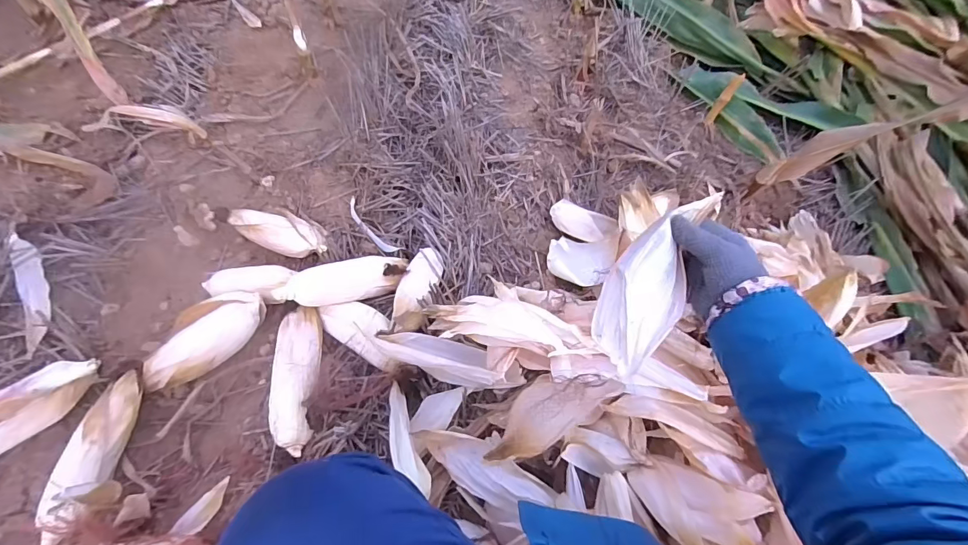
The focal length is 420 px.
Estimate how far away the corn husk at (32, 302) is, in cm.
71.7
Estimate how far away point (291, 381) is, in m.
0.631
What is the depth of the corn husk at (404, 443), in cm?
59.3
